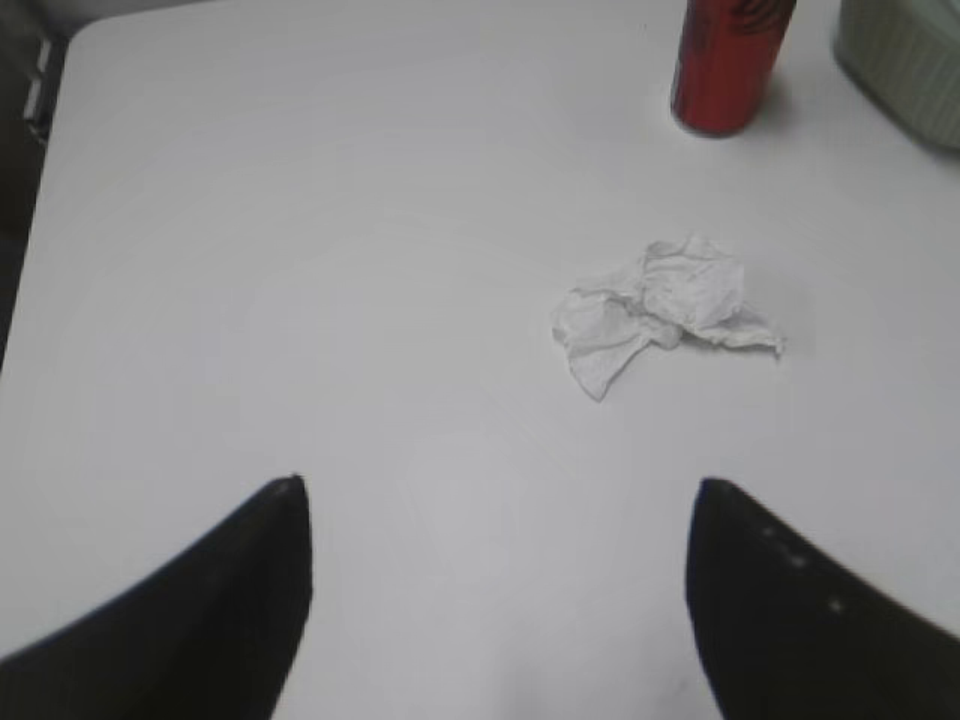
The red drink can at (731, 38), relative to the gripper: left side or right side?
right

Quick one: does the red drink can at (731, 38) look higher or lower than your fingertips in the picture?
higher

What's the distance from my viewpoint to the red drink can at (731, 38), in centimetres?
about 39.4 cm

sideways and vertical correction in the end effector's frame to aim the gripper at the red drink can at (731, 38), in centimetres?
right 12.7 cm / up 8.4 cm

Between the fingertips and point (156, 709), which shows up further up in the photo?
the fingertips

